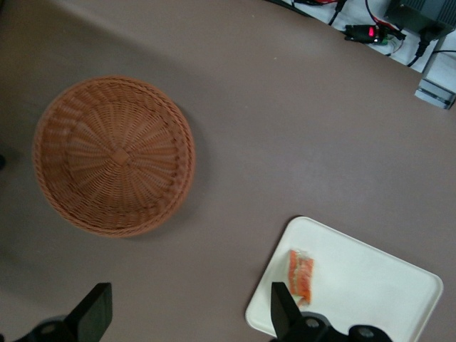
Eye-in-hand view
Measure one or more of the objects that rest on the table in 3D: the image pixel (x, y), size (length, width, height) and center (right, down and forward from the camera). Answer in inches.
brown wicker basket: [114, 156], [11.2, 11.1, 2.2], [-8.2, -1.0, 20.9] in

